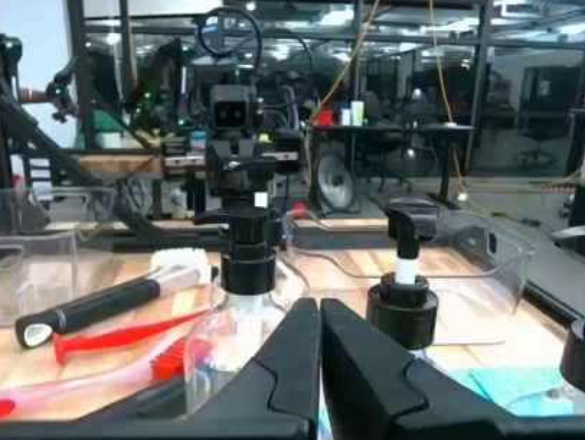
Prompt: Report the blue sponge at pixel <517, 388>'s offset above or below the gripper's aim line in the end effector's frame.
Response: 19.8 cm down

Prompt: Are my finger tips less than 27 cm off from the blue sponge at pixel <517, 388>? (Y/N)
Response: N

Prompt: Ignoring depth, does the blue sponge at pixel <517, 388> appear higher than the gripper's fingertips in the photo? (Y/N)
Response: N

